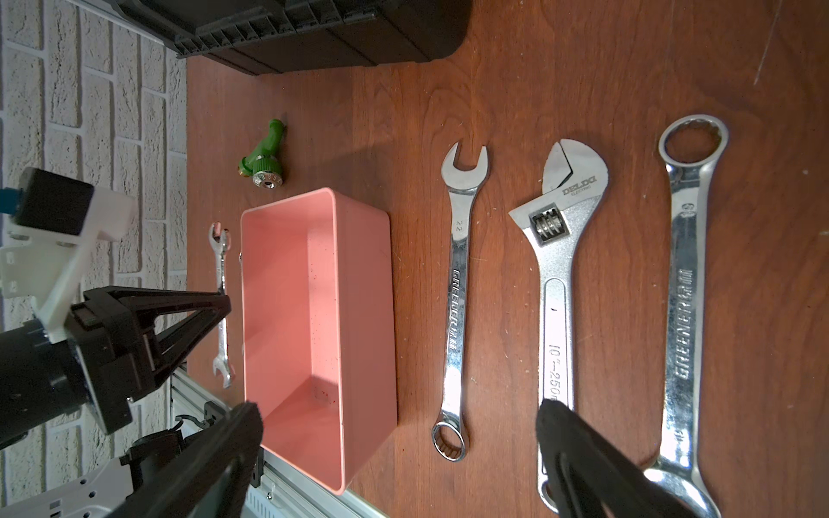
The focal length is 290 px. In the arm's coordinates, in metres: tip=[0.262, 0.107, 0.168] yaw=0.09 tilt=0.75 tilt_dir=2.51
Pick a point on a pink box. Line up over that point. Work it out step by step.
Pink box: pixel (317, 314)
Where the gripper would land: (524, 328)
Offset right in the image ≈ -0.248 m
Offset up in the image ≈ -0.016 m, ignoring height (the point only appears above the landing spot because of the viewpoint)
Image right, in the arm's axes = (cos(yaw), sin(yaw)) = (cos(0.09), sin(0.09)) = (0.996, 0.090)
Image up, in the arm's axes = (-sin(yaw), cos(yaw)) = (-0.090, 0.996)
Move = offset right · image right + offset up · image up = -0.248 · (0.996, 0.090) + (-0.016) · (-0.090, 0.996) = (-0.246, -0.038) m
Target = tip + move = (0.262, 0.107) + (-0.246, -0.038) = (0.016, 0.069) m
Length of the move = √((-0.246)² + (-0.038)²) = 0.249 m
Already lined up (within 0.02 m)? 0.249 ≥ 0.02, so no
